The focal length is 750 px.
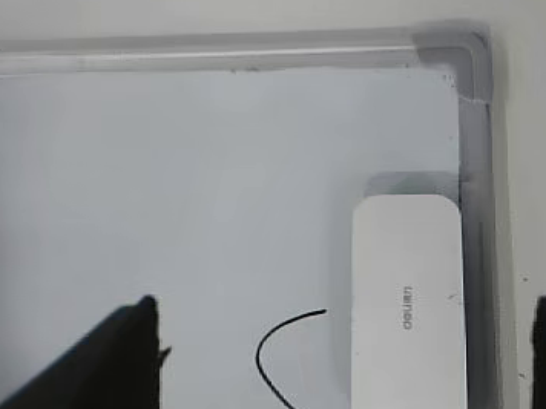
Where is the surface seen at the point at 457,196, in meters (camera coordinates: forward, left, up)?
(0.439, -0.110, 0.005)

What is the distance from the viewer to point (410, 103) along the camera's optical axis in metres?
0.458

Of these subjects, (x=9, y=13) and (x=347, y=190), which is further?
(x=9, y=13)

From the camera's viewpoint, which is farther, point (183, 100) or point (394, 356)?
point (183, 100)

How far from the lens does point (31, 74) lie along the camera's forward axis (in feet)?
1.724

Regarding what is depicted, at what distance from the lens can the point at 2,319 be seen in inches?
19.20

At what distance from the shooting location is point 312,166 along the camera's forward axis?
46.3cm

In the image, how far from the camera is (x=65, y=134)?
1.665ft

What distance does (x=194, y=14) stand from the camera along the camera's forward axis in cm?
51.2

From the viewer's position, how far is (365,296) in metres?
0.409

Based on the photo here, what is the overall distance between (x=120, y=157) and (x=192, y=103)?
0.188 feet

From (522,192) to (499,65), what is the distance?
3.26 inches

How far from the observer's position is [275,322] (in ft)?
1.469

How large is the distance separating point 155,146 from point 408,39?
0.175 m

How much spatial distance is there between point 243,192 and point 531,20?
0.690 feet

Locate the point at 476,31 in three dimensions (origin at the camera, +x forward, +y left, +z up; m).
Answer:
(0.465, -0.128, 0.110)

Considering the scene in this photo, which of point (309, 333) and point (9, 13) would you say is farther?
point (9, 13)

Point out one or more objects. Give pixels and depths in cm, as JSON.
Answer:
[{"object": "eraser", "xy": [407, 316], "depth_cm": 40.2}]
